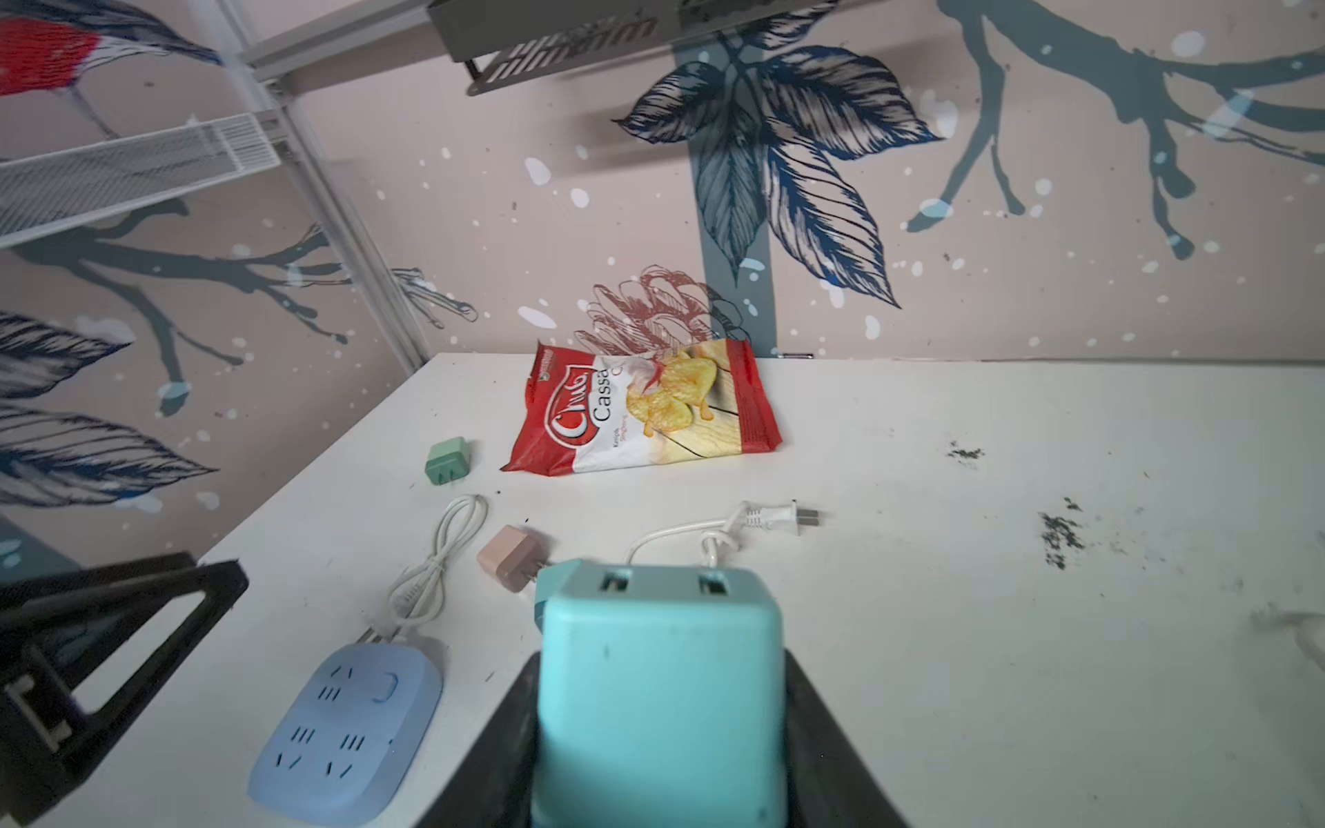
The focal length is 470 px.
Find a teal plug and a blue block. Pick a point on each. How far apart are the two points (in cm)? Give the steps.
Teal plug: at (448, 458), depth ≈ 52.8 cm
Blue block: at (660, 677), depth ≈ 7.3 cm
Offset in the image plane ≈ 24.0 cm
Depth offset = 52.8 − 7.3 = 45.5 cm
Straight-line distance = √(offset in the image plane² + depth offset²) = √(24.0² + 45.5²) = 51.4 cm
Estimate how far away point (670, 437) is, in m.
0.473
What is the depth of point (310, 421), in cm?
70.2
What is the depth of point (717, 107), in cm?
48.9
